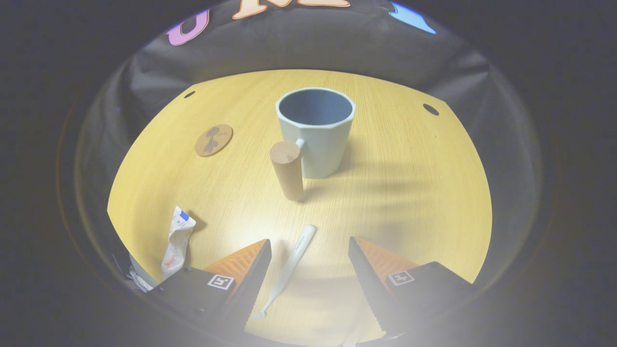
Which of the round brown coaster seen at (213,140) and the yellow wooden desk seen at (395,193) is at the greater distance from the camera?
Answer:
The round brown coaster.
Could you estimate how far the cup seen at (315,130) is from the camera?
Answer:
Around 11.8 centimeters.
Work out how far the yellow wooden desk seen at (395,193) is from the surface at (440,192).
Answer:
Around 9.6 centimeters.
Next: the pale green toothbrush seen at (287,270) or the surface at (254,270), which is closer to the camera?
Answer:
The surface at (254,270).
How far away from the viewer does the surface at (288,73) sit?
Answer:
Around 39.2 centimeters.
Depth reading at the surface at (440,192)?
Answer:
Around 18.4 centimeters.
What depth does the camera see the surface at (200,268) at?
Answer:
Around 13.8 centimeters.
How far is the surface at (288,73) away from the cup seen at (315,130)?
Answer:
Around 44.4 centimeters.
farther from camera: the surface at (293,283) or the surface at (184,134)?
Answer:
The surface at (184,134).
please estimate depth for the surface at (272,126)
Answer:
Around 25.6 centimeters.
